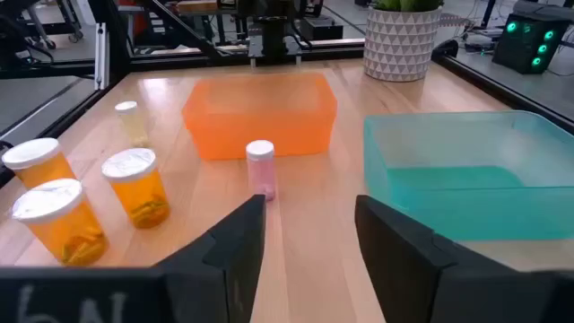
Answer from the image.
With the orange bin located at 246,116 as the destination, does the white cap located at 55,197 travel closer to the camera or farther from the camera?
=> farther
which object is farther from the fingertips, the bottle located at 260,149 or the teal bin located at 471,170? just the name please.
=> teal bin
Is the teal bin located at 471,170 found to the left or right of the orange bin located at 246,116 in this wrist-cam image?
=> right
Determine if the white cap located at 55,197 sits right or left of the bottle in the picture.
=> left
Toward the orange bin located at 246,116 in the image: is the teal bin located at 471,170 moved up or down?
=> up
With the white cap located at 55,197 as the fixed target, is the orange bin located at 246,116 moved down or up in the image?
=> down
